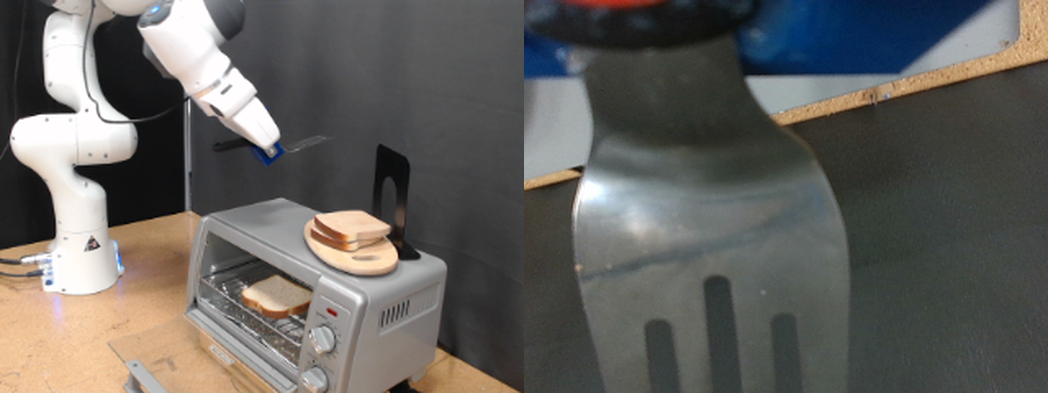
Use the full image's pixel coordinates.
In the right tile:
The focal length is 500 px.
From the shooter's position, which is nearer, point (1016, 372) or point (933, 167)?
point (1016, 372)

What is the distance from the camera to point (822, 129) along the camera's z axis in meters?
0.467

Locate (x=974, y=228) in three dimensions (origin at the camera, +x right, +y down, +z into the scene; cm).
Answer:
(11.8, 2.2, 32.7)

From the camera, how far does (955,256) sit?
0.315 metres

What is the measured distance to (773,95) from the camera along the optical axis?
0.639ft

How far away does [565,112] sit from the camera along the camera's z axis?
19.7 centimetres

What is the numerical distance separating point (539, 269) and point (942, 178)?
0.349 metres

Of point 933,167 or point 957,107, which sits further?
point 957,107

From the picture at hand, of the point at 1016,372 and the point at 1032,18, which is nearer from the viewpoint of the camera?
the point at 1016,372

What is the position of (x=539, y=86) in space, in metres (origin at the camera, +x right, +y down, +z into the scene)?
(-0.095, -0.040, 0.188)

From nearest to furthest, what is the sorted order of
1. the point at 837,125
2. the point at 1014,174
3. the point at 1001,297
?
1. the point at 1001,297
2. the point at 1014,174
3. the point at 837,125

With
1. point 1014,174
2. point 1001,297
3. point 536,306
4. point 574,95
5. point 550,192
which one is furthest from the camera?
point 550,192

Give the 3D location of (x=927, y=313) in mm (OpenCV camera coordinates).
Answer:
(77, 69, 291)

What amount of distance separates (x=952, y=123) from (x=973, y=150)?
0.133 feet

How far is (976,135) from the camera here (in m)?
0.397

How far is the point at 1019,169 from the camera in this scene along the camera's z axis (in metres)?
0.356

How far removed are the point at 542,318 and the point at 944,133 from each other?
1.152 feet

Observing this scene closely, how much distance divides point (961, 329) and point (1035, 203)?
0.356 ft

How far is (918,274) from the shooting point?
1.030ft

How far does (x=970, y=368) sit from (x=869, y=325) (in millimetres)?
61

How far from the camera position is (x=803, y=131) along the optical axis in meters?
0.475

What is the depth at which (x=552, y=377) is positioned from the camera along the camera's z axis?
13.66 inches

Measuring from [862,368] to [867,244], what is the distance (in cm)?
9.2
